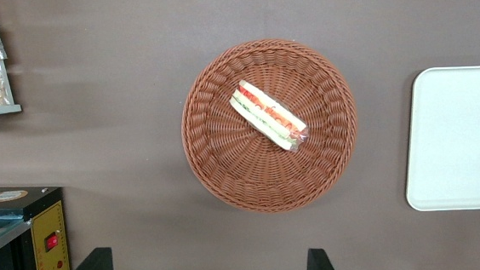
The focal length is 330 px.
The sandwich is approximately five centimetres in width.
To fit around the round reddish-brown basket, the fingers should spread twenty-nine centimetres.
The actual distance between the sandwich seen at (x=270, y=115) and the cream-white tray seen at (x=460, y=138) is close to thirty-eight centimetres.
